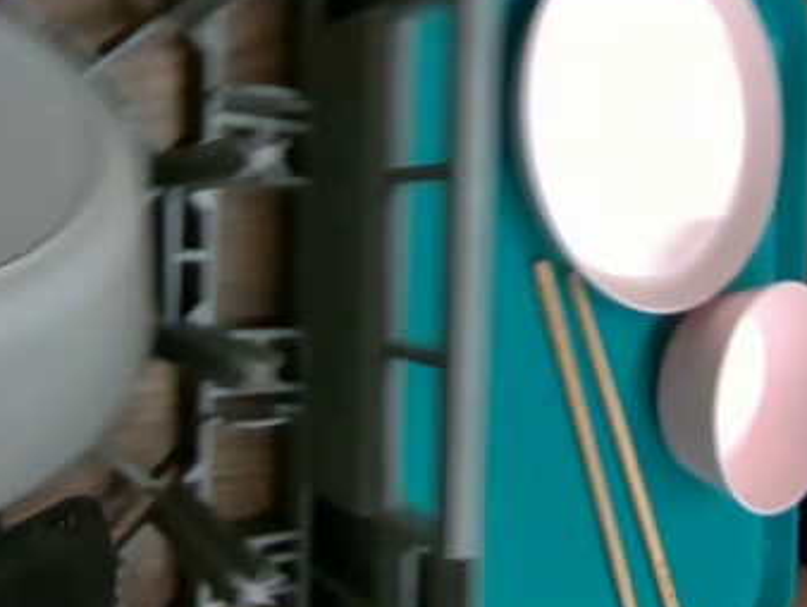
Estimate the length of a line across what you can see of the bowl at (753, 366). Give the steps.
Actual span ~ 11.3 cm
Opposite edges: (750, 292), (750, 510)
Span in the image = 510 - 292 = 218 px
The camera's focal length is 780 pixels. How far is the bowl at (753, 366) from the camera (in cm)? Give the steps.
Depth = focal length * actual span / span in the image = 780 * 11.3 / 218 = 40.4 cm
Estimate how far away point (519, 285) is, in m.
0.35
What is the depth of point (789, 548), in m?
0.47
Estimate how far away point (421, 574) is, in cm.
22.8
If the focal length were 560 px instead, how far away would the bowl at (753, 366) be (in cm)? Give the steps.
Depth = focal length * actual span / span in the image = 560 * 11.3 / 218 = 29.0 cm
